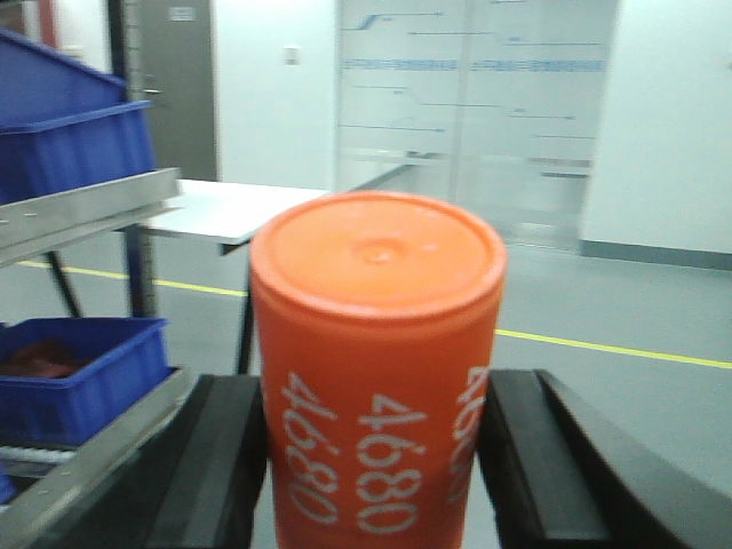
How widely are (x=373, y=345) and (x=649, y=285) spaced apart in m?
3.763

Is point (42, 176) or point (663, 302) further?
point (663, 302)

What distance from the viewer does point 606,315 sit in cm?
298.8

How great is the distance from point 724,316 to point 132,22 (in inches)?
121.62

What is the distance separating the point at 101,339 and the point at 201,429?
1.722 m

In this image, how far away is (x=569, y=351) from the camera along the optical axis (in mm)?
2598

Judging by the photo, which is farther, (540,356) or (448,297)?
(540,356)

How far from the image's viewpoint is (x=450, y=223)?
0.098 meters

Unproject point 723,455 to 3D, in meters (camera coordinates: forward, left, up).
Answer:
(1.912, -1.203, -0.673)

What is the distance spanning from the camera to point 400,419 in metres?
0.083

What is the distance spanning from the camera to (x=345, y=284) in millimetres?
83

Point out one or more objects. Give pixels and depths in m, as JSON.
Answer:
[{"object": "orange capacitor", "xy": [375, 366], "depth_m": 0.079}]

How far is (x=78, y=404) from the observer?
131.5cm

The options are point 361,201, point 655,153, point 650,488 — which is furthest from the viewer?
point 655,153

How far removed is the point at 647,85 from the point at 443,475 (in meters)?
4.251

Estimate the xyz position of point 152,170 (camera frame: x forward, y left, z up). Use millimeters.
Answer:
(1372, 513, 205)

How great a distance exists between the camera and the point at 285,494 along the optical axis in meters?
0.100

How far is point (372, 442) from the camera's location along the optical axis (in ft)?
0.279
